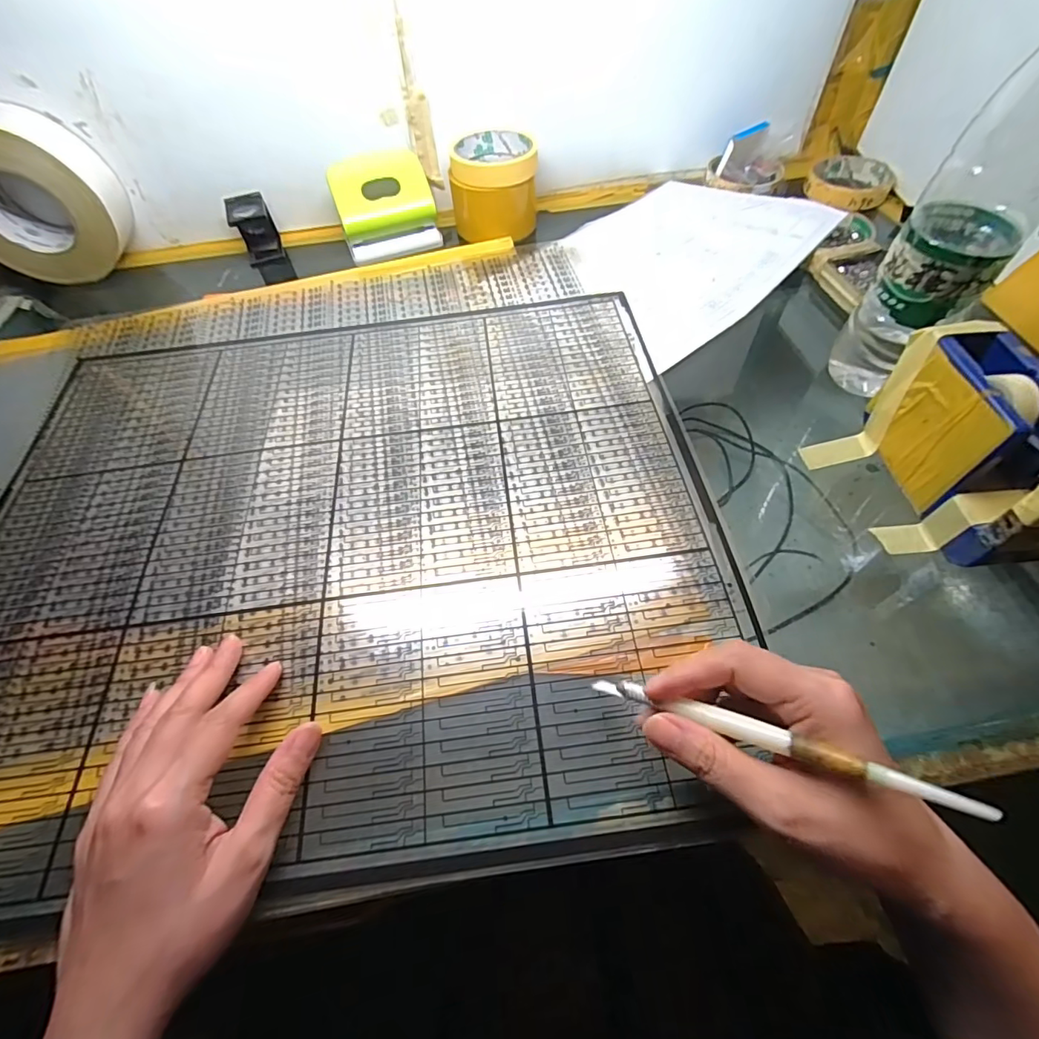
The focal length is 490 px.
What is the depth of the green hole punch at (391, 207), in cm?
52.2
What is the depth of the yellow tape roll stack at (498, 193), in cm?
53.1
